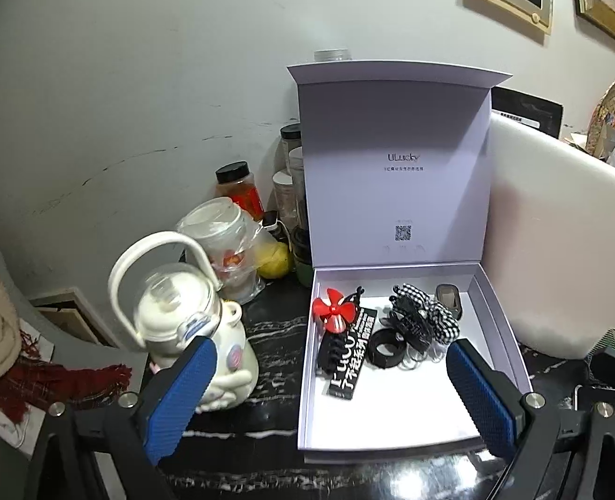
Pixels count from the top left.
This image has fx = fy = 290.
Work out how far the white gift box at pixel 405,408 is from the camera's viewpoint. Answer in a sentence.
Its depth is about 252mm.
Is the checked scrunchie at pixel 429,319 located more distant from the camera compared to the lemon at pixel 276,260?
No
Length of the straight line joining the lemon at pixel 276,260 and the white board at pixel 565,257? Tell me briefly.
369mm
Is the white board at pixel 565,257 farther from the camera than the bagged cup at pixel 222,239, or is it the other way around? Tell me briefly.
Looks like the bagged cup.
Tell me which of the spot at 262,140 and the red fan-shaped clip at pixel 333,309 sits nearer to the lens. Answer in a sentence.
The closer one is the red fan-shaped clip at pixel 333,309.
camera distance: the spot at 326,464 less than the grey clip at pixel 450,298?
Yes
